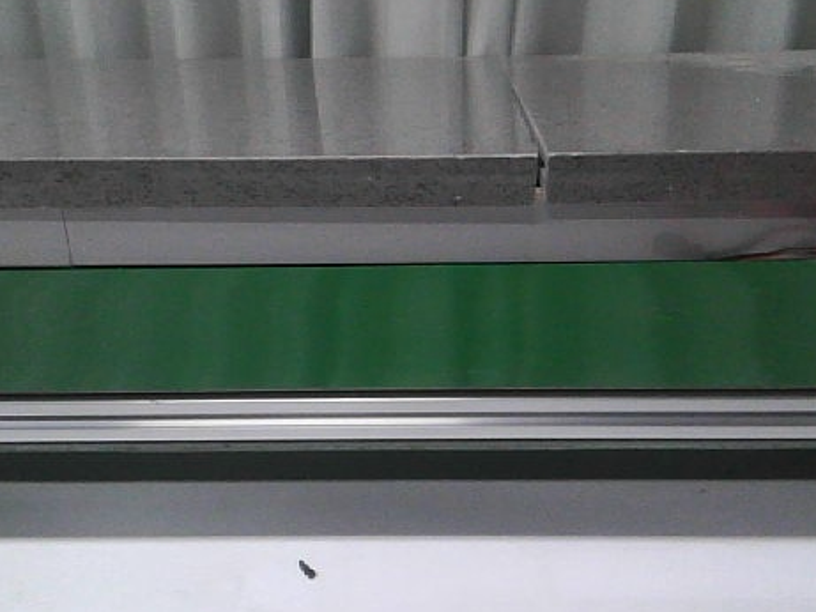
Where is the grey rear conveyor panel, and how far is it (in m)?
(195, 236), 0.689 m
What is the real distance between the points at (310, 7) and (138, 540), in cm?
98.9
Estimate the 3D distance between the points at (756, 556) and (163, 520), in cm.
25.9
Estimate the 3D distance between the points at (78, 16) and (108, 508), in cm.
106.1
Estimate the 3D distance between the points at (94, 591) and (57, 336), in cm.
12.7
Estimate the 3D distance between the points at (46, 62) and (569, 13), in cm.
79.0
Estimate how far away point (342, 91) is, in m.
1.254
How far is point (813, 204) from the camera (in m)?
0.663
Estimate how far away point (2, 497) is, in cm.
41.3
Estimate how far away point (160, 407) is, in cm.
37.1
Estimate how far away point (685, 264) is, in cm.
47.7
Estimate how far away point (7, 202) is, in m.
0.681
